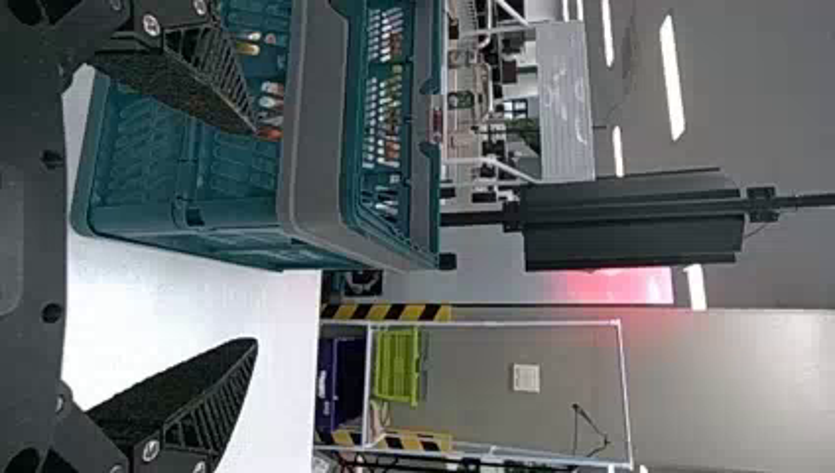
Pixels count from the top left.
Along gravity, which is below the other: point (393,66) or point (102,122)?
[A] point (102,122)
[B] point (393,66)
A
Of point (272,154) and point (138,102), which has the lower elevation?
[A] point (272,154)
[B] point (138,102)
B
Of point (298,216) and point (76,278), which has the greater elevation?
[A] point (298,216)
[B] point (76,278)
A
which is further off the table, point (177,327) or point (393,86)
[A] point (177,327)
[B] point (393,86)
B
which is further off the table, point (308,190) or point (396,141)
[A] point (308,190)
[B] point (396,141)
A
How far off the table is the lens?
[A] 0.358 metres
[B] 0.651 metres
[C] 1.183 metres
A
